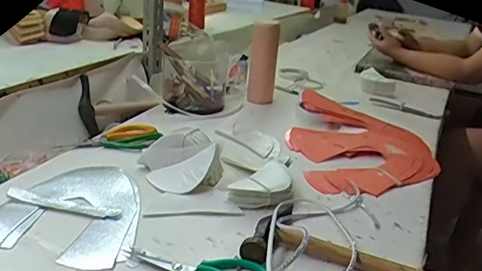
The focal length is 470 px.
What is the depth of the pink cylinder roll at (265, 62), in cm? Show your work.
Opposite edges: (267, 20), (258, 104)
Physical size ≈ 19.7 cm
Size in pixels = √((267 - 258)² + (104 - 20)²) = 84 px
Distance = focal length · physical size / size in pixels = 470 · 19.7 / 84 = 110.2 cm
